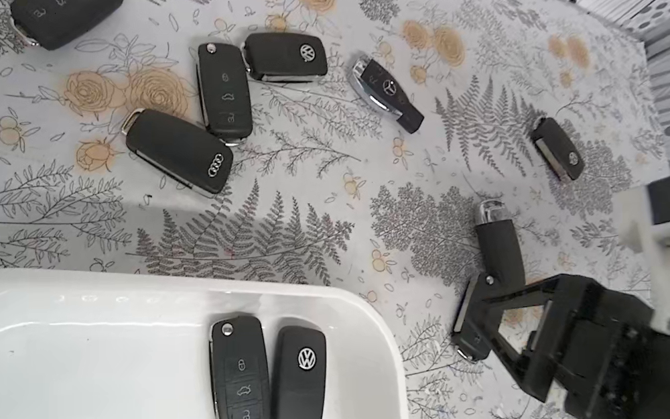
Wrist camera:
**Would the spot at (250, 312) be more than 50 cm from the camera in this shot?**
No.

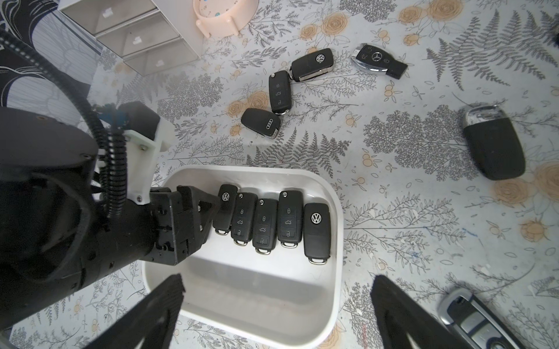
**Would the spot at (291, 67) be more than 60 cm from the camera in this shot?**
No.

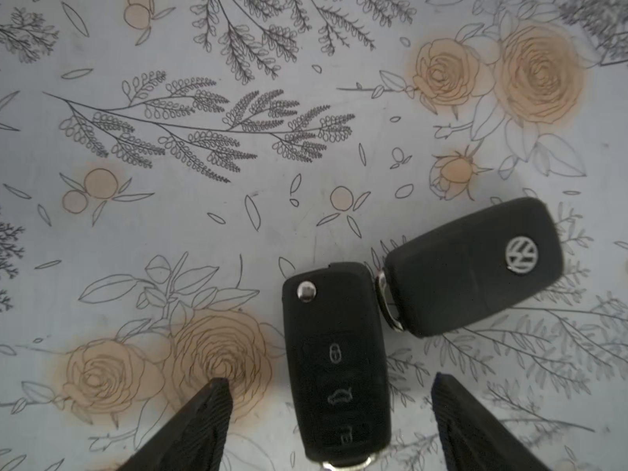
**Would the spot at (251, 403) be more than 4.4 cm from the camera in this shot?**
Yes.

